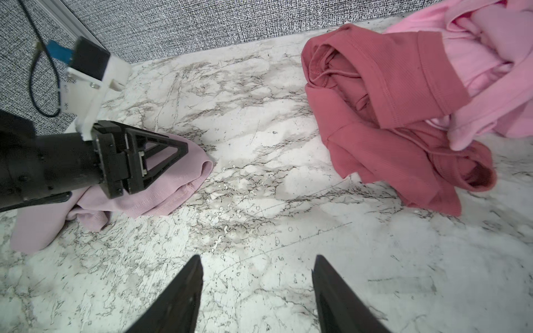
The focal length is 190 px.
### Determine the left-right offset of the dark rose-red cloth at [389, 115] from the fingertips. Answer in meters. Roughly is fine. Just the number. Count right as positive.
0.14

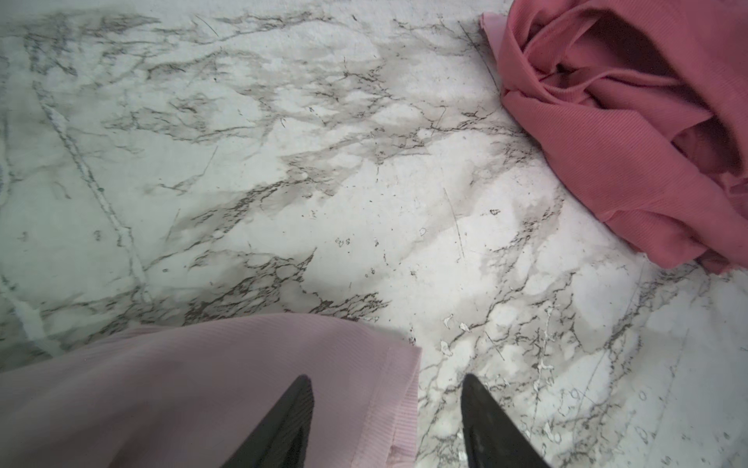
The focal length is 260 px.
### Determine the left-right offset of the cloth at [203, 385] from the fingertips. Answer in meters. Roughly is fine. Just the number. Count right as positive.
-0.09

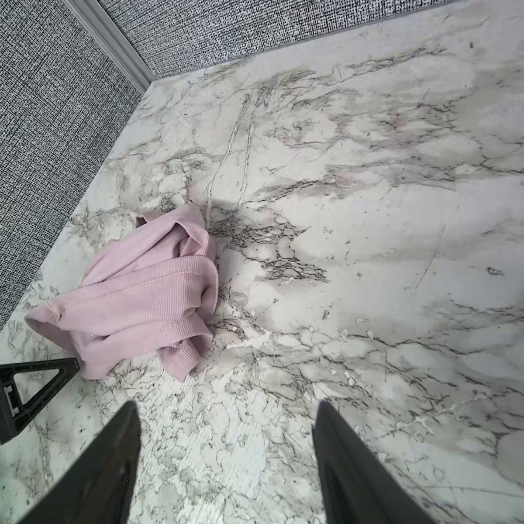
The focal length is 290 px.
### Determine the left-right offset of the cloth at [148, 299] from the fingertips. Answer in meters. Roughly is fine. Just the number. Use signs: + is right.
-0.08

